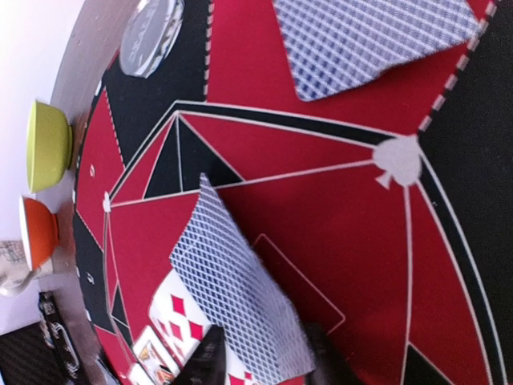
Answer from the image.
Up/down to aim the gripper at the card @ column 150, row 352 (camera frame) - Down
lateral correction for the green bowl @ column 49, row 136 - Left by 22.3 centimeters
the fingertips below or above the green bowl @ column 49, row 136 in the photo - Below
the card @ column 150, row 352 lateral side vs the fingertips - Left
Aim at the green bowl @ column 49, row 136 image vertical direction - Up
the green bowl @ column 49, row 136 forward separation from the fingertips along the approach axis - 16.4 centimeters
